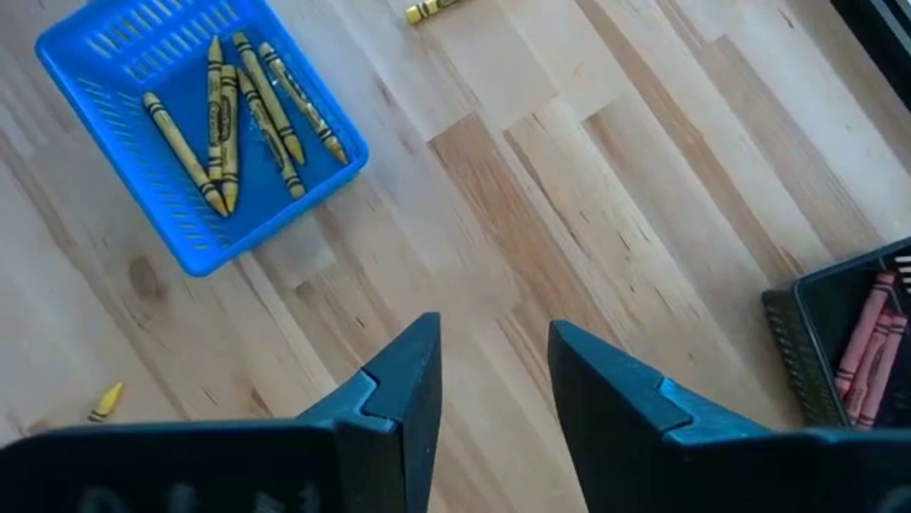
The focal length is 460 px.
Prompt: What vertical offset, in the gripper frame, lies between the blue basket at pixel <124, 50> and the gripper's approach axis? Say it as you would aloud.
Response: up seventy-four millimetres

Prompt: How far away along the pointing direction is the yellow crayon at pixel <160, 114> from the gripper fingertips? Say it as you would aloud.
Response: two hundred four millimetres

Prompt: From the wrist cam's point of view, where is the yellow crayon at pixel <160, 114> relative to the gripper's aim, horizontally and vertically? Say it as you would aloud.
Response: left two hundred one millimetres; up thirty-eight millimetres

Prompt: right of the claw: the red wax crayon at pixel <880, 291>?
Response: yes

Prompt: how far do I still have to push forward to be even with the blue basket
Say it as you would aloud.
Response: one hundred ninety-four millimetres

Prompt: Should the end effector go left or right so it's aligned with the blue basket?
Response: left

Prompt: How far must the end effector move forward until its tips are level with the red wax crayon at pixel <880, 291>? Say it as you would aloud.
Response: one hundred sixty-nine millimetres

